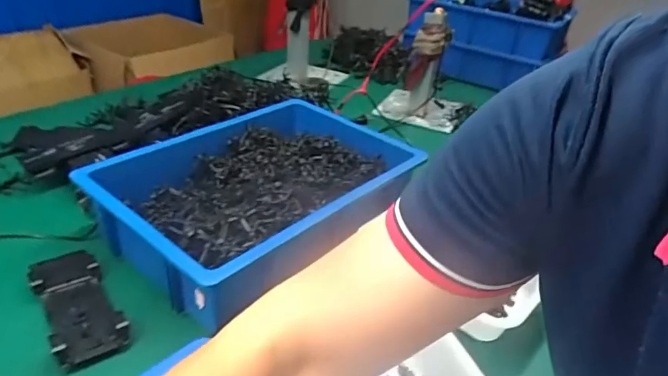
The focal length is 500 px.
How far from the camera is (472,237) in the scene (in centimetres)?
24.7

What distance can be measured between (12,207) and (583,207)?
84.4cm

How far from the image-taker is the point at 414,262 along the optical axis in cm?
27.2

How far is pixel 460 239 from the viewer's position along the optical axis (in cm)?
25.0

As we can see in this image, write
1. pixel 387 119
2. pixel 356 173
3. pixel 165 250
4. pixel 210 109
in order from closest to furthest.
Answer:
pixel 165 250
pixel 356 173
pixel 210 109
pixel 387 119

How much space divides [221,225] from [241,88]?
556mm

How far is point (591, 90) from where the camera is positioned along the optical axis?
22.0 cm

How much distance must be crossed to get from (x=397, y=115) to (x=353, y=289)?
0.957 meters

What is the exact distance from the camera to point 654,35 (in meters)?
0.222

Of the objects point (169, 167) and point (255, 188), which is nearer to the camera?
point (255, 188)

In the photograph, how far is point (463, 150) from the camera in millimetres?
255

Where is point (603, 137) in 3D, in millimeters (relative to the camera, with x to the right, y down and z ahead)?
(117, -22, 215)

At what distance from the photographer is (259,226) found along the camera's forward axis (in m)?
0.635

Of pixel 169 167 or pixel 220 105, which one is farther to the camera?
pixel 220 105

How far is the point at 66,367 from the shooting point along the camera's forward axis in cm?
54.1

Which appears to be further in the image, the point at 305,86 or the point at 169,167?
the point at 305,86

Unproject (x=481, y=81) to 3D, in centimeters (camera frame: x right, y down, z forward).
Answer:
(42.2, -30.5, 142.0)

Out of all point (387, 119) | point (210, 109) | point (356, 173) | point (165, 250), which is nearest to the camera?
point (165, 250)

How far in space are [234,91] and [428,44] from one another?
1.472 ft

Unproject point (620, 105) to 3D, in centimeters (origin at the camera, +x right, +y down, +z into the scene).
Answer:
(12.4, -3.6, 21.5)

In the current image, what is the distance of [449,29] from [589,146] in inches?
39.34

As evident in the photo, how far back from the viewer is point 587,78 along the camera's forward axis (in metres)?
0.224

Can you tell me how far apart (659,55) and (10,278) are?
746mm
